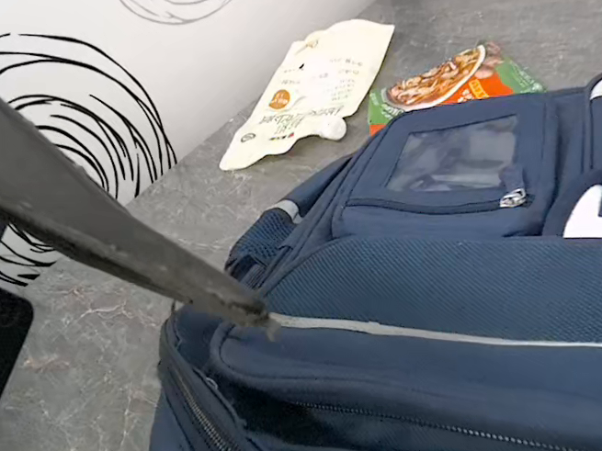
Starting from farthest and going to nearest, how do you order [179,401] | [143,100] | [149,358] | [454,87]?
[143,100] > [454,87] > [149,358] > [179,401]

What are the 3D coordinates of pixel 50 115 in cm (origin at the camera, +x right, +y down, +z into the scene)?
(-27.0, -10.8, 66.9)

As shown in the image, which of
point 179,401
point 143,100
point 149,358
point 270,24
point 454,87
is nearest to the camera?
point 179,401

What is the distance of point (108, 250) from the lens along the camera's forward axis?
0.115 meters

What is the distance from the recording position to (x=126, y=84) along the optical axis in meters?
0.713

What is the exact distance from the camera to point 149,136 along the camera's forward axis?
744 mm

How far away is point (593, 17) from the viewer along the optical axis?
1.955 feet

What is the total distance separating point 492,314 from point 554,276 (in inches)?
1.06

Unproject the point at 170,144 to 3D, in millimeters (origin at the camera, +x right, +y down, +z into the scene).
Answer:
(-161, -89, 763)

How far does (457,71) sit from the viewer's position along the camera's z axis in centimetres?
58.9

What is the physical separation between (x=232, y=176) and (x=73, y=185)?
514 millimetres

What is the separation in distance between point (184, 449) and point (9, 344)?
0.059m

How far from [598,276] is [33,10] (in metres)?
0.603

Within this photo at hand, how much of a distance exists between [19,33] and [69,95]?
0.074 metres

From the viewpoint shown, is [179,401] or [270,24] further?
[270,24]

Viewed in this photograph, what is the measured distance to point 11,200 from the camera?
0.375 ft

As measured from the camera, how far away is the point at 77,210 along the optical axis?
4.57 inches

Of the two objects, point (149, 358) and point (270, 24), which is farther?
point (270, 24)

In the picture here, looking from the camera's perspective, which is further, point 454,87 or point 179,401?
point 454,87

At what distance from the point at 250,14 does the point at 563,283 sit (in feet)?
2.104

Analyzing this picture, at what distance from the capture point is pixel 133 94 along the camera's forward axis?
0.720 m

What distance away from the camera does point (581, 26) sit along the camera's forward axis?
0.594m

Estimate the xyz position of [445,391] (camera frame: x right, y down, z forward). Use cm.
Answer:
(4.4, 4.9, 18.7)
